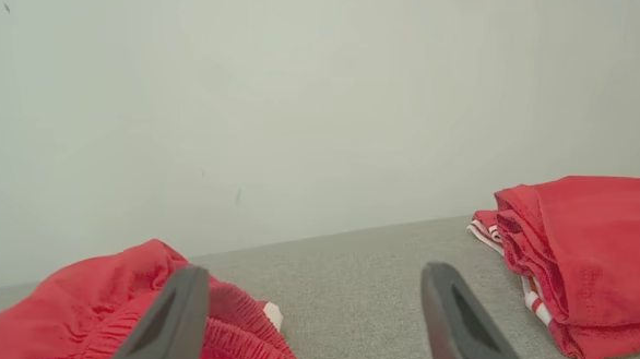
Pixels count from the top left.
(1) Estimate depth: the spot at x=356, y=324. Give it in centimeters. Tell me briefly.
Solution: Maybe 31.7 centimetres.
(2) camera to the spot at x=599, y=299 distance pls
Give it in centimeters. Tell me briefly.
Solution: Somewhere near 25.6 centimetres.
(3) What is the direct line distance between the spot at x=599, y=299 and the spot at x=508, y=177? Give it in centimeters. Tell me briefly.
Solution: Around 37.3 centimetres.
(4) What's the z-distance of the spot at x=43, y=248 from the camera? Give it in centimeters. Tell me briefly.
Solution: Estimated at 66.1 centimetres.
(5) Answer this for the image: the spot at x=162, y=28 closer to the camera than the spot at x=50, y=295? Reply YES or NO.
Solution: NO
(6) Estimate the distance between the camera and the spot at x=59, y=86. Give it in centimeters. Tell me briefly.
Solution: Maybe 60.9 centimetres.
(7) depth of the spot at x=508, y=177
Give it in centimeters. Tell me briefly.
Solution: I'd estimate 61.6 centimetres.
